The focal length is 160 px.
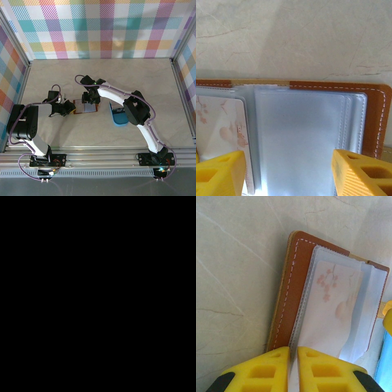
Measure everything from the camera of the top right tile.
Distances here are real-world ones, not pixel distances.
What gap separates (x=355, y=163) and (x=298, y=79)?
0.195ft

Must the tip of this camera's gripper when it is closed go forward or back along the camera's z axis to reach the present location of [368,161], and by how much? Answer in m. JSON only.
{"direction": "back", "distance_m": 0.017}

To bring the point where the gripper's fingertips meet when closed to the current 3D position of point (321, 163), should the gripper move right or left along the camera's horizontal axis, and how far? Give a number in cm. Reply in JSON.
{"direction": "right", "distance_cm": 2.2}

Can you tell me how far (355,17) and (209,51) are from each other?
10.2cm

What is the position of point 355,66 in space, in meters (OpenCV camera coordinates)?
(0.036, -0.019, 0.097)

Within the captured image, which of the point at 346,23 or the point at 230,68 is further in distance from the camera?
the point at 230,68

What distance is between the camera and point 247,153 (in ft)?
0.39

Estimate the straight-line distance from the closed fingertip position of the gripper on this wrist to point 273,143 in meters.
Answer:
0.02

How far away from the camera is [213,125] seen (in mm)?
120

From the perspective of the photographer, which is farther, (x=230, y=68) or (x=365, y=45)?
(x=230, y=68)

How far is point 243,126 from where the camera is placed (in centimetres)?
11.4

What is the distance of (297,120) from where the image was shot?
0.340 feet

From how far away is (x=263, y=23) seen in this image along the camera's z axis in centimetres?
10.2

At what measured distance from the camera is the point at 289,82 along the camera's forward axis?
0.341ft

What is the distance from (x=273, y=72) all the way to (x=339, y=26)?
0.05 metres

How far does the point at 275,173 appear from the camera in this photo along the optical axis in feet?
0.39

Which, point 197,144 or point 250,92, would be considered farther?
point 197,144

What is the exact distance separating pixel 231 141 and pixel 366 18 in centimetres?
12.1

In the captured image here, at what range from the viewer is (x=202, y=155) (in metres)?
0.13

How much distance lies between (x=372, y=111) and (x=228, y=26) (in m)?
0.11

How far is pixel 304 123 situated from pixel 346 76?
3.9 centimetres

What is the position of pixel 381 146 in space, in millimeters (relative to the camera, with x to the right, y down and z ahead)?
(53, 29, 99)

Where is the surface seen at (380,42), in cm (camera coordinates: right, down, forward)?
(4.8, -3.1, 9.1)

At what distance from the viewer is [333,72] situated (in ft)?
0.33

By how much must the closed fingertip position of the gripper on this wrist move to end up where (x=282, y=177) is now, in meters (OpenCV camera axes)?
(-0.005, 0.023, 0.026)
